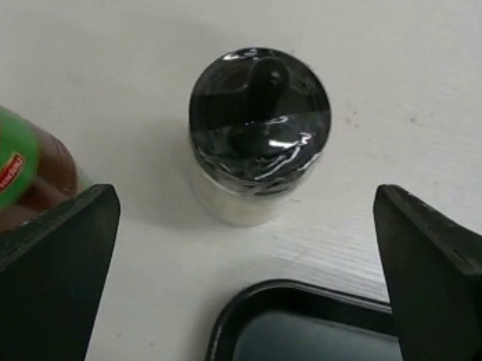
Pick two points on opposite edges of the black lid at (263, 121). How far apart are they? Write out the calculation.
Real span ≈ 5.9 cm
Endpoints: (190, 121), (330, 121)
Span in the image = 330 - 190 = 140 px
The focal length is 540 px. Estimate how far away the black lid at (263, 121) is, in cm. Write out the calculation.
Distance = focal length × real span / span in the image = 540 × 5.9 / 140 = 22.8 cm
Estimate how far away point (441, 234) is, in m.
0.102
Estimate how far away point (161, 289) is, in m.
0.306
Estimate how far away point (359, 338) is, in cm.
30.9
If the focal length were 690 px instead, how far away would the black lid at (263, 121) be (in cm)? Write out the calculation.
Distance = focal length × real span / span in the image = 690 × 5.9 / 140 = 29.1 cm
